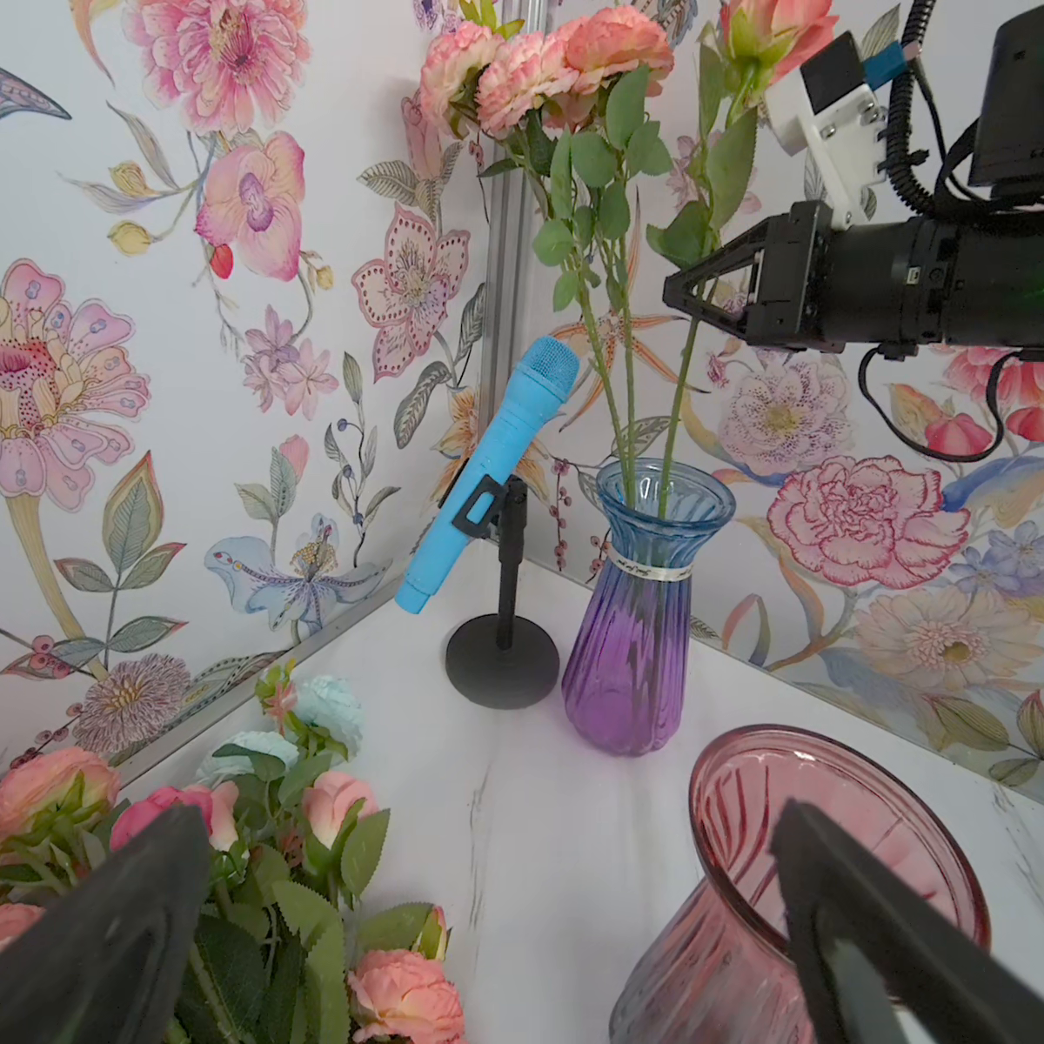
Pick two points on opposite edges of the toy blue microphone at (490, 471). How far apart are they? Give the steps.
True size ~ 22.9 cm
Edge pixels: (409, 611), (564, 344)
Size in the image = sqrt((564 - 409)**2 + (611 - 344)**2) = 309 px
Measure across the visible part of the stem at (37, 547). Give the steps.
True size ~ 10.2 cm
Edge pixels: (20, 495), (68, 637)
Size in the image = sqrt((68 - 20)**2 + (637 - 495)**2) = 150 px
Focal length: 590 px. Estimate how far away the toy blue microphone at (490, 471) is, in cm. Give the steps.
Distance from the camera = focal length * true size / size in the image = 590 * 22.9 / 309 = 43.7 cm
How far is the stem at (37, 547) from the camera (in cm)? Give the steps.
Distance from the camera = focal length * true size / size in the image = 590 * 10.2 / 150 = 40.1 cm
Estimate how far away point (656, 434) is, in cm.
65.3
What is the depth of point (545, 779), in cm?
47.7
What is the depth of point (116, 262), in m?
0.368
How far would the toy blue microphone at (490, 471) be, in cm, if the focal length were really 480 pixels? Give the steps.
Distance from the camera = focal length * true size / size in the image = 480 * 22.9 / 309 = 35.6 cm
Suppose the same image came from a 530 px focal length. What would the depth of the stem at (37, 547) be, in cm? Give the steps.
Distance from the camera = focal length * true size / size in the image = 530 * 10.2 / 150 = 36.0 cm
